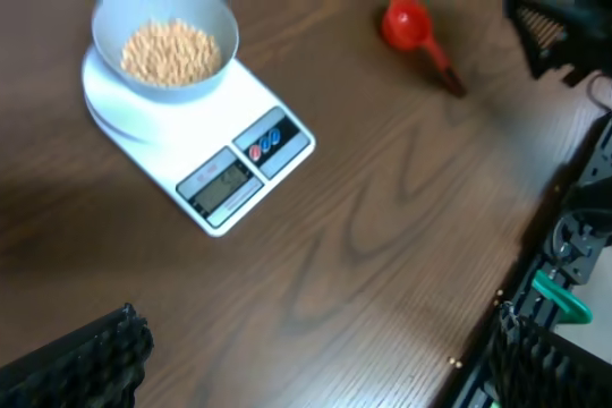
**Question:** How far do I need to slide sideways to line up with the scale located at 219,145? Round it.
**Answer:** left 10 cm

**Question:** How far forward until the jaws are level with the scale located at 219,145? Round it.
**Answer:** about 29 cm

**Question:** How far are the tips of the gripper jaws from the bowl located at 122,16? Round it.
**Answer:** about 36 cm

